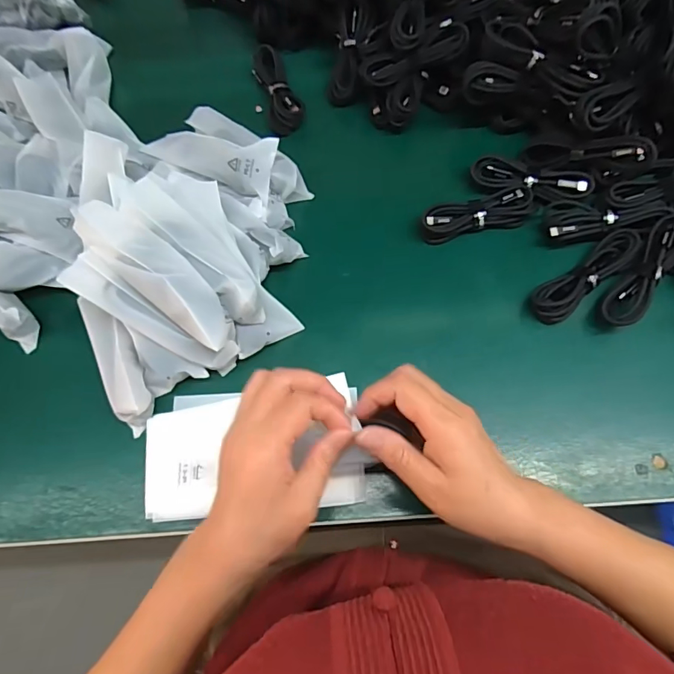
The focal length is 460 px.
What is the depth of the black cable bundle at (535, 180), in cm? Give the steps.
Opposite edges: (470, 171), (594, 187)
Actual size ≈ 12.1 cm
Apparent size = √((594 - 470)² + (187 - 171)²) = 125 px
Depth = focal length × actual size / apparent size = 460 × 12.1 / 125 = 44.5 cm
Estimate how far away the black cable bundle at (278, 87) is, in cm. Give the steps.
Opposite edges: (263, 44), (292, 133)
Actual size ≈ 10.2 cm
Apparent size = √((292 - 263)² + (133 - 44)²) = 94 px
Depth = focal length × actual size / apparent size = 460 × 10.2 / 94 = 49.9 cm
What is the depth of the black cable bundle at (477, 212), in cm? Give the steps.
Opposite edges: (420, 227), (534, 203)
Actual size ≈ 11.1 cm
Apparent size = √((534 - 420)² + (227 - 203)²) = 116 px
Depth = focal length × actual size / apparent size = 460 × 11.1 / 116 = 44.0 cm
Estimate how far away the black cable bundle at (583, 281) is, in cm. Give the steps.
Opposite edges: (532, 316), (640, 235)
Actual size ≈ 12.0 cm
Apparent size = √((640 - 532)² + (316 - 235)²) = 135 px
Depth = focal length × actual size / apparent size = 460 × 12.0 / 135 = 40.9 cm
